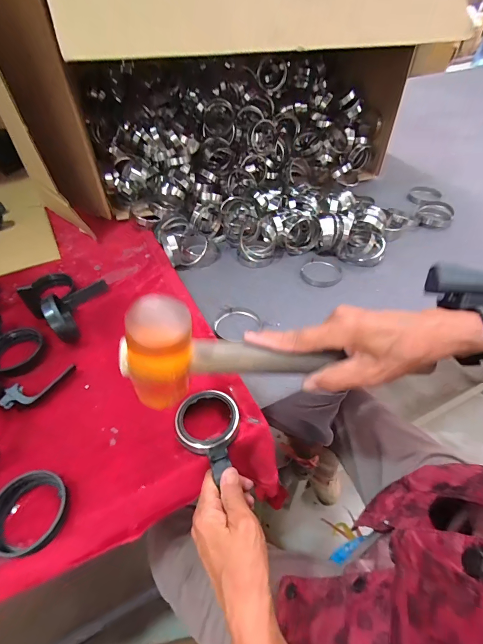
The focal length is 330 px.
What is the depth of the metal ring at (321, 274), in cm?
59.8
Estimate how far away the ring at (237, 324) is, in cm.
51.3
